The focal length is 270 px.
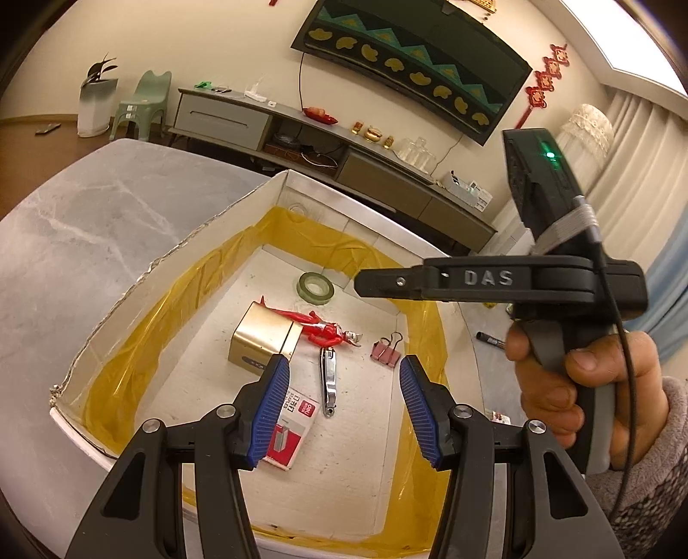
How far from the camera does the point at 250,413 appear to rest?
0.08m

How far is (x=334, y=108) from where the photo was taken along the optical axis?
143.4 cm

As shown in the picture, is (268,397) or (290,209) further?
(290,209)

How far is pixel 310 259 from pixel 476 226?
166.1 cm

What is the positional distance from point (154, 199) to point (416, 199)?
1.48 metres

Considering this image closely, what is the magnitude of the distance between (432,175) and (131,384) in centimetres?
204.4

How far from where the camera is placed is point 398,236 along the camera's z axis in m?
0.30

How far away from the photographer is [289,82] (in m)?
1.29

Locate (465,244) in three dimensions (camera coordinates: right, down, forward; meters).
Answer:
(0.873, -0.336, 1.745)

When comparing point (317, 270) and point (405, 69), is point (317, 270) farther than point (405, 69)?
No

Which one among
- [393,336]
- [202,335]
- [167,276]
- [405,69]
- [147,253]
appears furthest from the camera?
[405,69]

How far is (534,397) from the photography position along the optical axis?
11.9 cm

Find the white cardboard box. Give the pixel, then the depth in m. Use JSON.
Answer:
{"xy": [172, 262], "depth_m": 0.133}

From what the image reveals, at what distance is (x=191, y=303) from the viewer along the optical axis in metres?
0.19

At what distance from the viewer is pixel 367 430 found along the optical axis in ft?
0.79

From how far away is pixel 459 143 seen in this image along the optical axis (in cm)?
156.2

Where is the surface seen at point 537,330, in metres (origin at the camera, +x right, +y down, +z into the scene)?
(0.109, 0.022, 0.118)

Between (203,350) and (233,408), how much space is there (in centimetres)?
17.4
